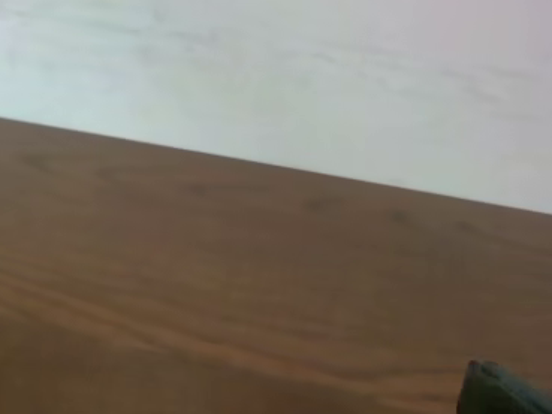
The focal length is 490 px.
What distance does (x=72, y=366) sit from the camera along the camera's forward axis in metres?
0.29

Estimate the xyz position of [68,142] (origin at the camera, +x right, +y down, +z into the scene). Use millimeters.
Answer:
(-263, -81, 589)

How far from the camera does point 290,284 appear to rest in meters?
0.41

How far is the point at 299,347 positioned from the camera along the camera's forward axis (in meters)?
0.35

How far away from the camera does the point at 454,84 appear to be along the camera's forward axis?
56.1 centimetres

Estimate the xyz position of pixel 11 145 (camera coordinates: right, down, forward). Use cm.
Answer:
(-32.1, -7.5, 55.6)

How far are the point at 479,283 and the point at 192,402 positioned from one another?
295 mm

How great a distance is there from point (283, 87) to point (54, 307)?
36.2 cm

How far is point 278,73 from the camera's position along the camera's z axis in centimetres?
56.9

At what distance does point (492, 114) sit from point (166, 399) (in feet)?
1.54

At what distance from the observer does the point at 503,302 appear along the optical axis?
442 mm

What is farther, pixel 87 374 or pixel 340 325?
pixel 340 325

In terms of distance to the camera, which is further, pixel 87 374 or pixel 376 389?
pixel 376 389

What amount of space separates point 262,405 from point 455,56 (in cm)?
42.7

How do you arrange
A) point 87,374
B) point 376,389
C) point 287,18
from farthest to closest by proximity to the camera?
point 287,18
point 376,389
point 87,374

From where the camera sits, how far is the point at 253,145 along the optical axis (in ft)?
2.01

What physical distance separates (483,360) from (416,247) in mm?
149

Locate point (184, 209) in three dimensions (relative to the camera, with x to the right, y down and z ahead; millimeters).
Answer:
(-94, 3, 489)

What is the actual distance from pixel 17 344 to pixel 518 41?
548mm

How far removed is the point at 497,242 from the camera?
1.751ft

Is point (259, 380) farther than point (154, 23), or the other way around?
point (154, 23)

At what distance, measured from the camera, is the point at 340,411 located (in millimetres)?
305

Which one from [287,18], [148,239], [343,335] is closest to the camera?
[343,335]
